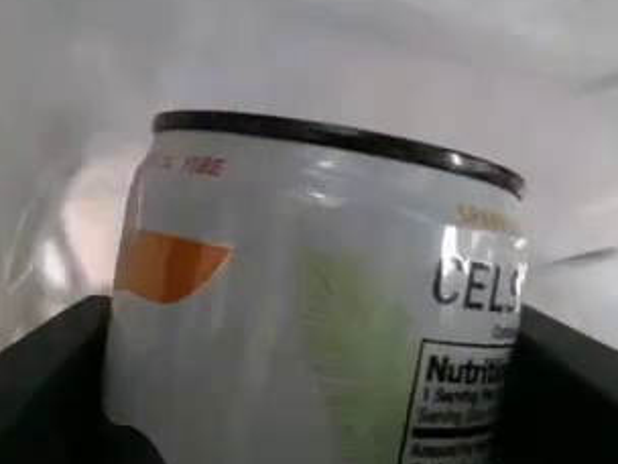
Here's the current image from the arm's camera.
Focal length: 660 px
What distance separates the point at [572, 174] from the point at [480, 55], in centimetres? 4.4
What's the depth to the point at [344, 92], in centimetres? 19.3
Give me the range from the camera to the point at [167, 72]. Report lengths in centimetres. 18.0
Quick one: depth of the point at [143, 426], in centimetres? 7.4
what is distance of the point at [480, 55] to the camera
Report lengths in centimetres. 20.6
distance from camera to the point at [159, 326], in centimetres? 7.4
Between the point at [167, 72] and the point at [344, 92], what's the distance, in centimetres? 5.1
